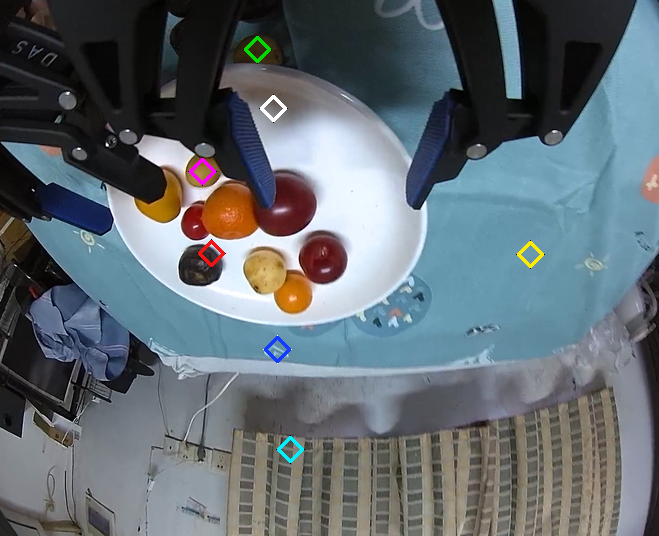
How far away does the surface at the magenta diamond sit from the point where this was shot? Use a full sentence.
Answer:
The surface at the magenta diamond appears at a camera distance of 6.2 in.
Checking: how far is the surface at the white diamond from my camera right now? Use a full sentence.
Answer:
From where the picture was taken, the surface at the white diamond is about 5.8 in away.
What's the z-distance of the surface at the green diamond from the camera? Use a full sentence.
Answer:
Looking through the camera, the surface at the green diamond is about 4.3 in away.
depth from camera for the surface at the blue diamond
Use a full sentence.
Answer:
The camera's distance to the surface at the blue diamond comes out to 16.9 in.
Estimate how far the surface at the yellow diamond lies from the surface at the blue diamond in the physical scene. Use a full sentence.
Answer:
Going straight from the surface at the blue diamond to the surface at the yellow diamond covers 15.0 in.
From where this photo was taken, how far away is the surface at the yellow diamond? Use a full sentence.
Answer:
The surface at the yellow diamond lies at roughly 9.0 in from the camera.
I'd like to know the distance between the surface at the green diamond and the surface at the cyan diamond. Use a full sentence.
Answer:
In the real scene, the surface at the green diamond and the surface at the cyan diamond are separated by 33.7 in, point to point.
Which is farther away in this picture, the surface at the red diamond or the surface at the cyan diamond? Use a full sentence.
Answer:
Comparing how far the surface at the red diamond and the surface at the cyan diamond are from the camera, the farther is the surface at the cyan diamond.
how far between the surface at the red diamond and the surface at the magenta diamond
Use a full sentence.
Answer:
A string stretched from the surface at the red diamond to the surface at the magenta diamond would measure 4.1 in.
